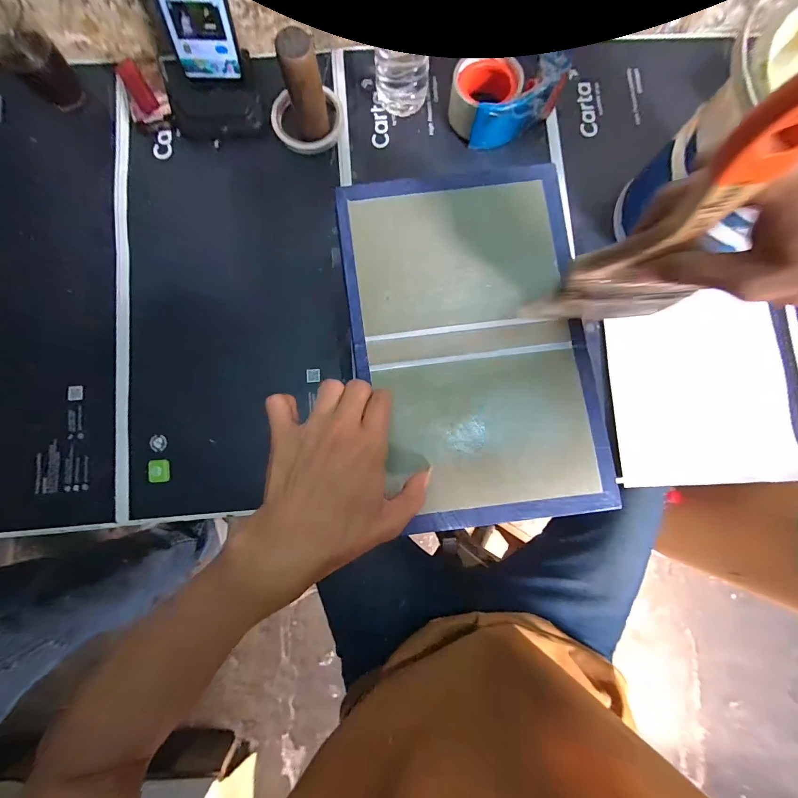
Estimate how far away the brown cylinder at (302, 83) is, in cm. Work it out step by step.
Edge pixels: (289, 25), (317, 141)
Real size ≈ 14.4 cm
Apparent size = √((317 - 289)² + (141 - 25)²) = 119 px
Focal length ≈ 350 px
Depth = focal length · real size / apparent size = 350 · 14.4 / 119 = 42.4 cm
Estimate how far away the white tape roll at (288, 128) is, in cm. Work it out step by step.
Edge pixels: (270, 120), (343, 120)
Real size ≈ 9.9 cm
Apparent size = 343 - 270 = 73 px
Depth = focal length · real size / apparent size = 350 · 9.9 / 73 = 47.5 cm
